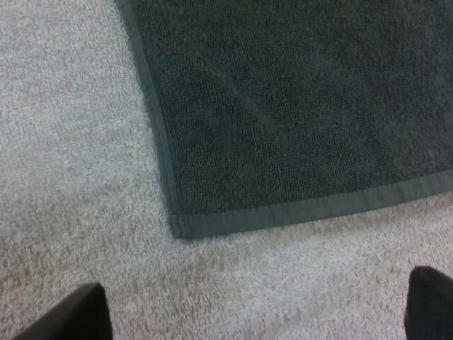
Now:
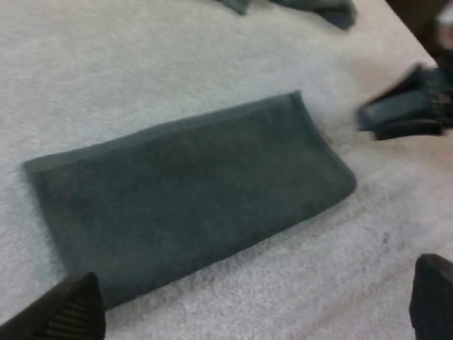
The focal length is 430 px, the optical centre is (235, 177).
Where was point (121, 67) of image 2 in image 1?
out of view
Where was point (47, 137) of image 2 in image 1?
out of view
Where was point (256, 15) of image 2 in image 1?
out of view
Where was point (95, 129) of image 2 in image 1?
out of view
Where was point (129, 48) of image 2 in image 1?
out of view
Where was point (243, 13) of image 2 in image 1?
out of view
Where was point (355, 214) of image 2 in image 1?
out of view
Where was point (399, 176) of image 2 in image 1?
out of view
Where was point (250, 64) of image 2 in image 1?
out of view
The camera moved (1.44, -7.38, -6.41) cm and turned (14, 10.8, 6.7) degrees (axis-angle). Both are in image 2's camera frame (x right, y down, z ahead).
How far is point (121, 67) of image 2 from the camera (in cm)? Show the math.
In image 1: out of view, so can't triangulate
Estimated depth: about 34.5 cm
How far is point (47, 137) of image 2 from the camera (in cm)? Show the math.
In image 1: out of view, so can't triangulate
Estimated depth: about 30.3 cm
